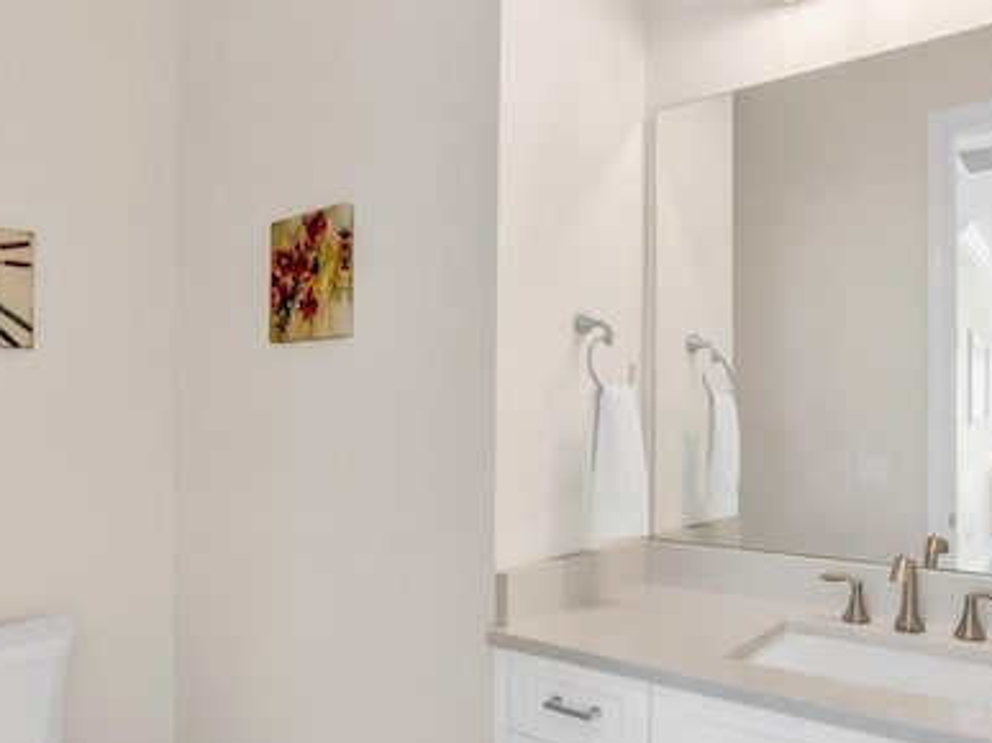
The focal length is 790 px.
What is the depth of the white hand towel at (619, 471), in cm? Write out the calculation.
Endpoints: (620, 384), (619, 540)
True size ≈ 34.6 cm
Apparent size = √((620 - 619)² + (540 - 384)²) = 156 px
Depth = focal length · true size / apparent size = 790 · 34.6 / 156 = 175.2 cm
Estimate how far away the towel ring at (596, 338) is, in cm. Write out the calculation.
Endpoints: (579, 312), (603, 388)
True size ≈ 18.6 cm
Apparent size = √((603 - 579)² + (388 - 312)²) = 80 px
Depth = focal length · true size / apparent size = 790 · 18.6 / 80 = 183.7 cm
